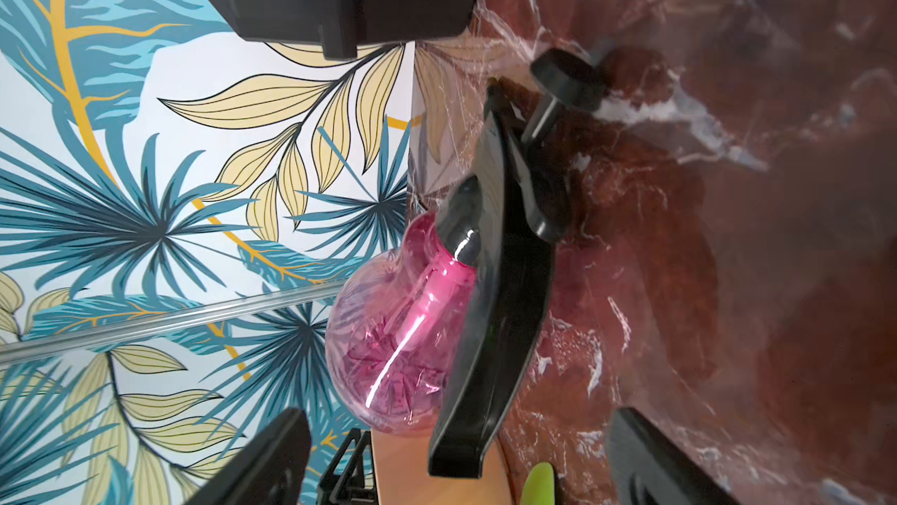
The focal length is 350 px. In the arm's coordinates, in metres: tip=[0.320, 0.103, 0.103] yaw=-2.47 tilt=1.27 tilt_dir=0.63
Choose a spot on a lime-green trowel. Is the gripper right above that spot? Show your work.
Lime-green trowel: pixel (536, 502)
Going straight down, the gripper lands at: (723, 350)
Error right in the image ≈ -0.078 m
Error up in the image ≈ -0.206 m
Image right, in the arm's axes = (cos(yaw), sin(yaw)) = (cos(-2.47), sin(-2.47)) = (-0.783, -0.622)
Image up, in the arm's axes = (-sin(yaw), cos(yaw)) = (0.622, -0.783)
Move = error right × image right + error up × image up = -0.078 × (-0.783, -0.622) + (-0.206) × (0.622, -0.783) = (-0.067, 0.210) m
New position = tip + move = (0.320, 0.103) + (-0.067, 0.210) = (0.253, 0.313) m
Distance to move = √((-0.067)² + 0.210²) = 0.220 m
Lined up (within 0.02 m)? 0.220 ≥ 0.02, so no
